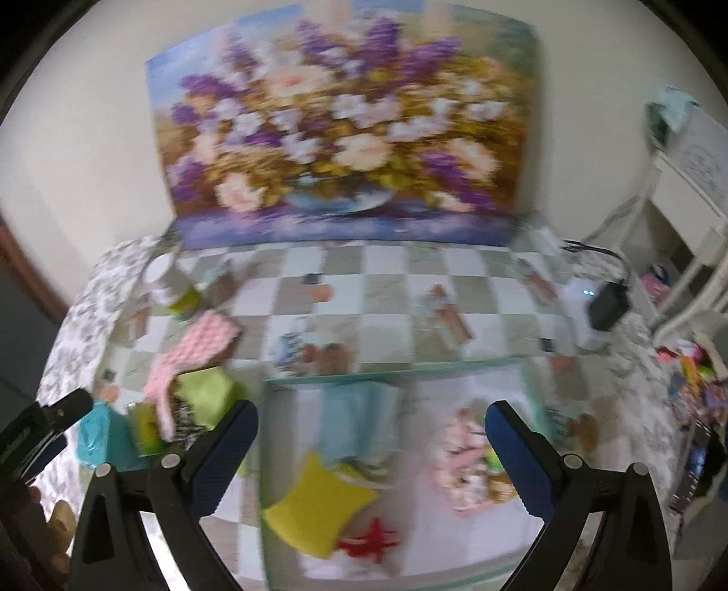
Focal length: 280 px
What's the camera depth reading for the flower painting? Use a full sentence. Measured from the camera, the flower painting is 0.306 m away.
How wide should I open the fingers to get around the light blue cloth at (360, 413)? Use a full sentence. Edge to edge, the light blue cloth at (360, 413) spans 0.075 m.
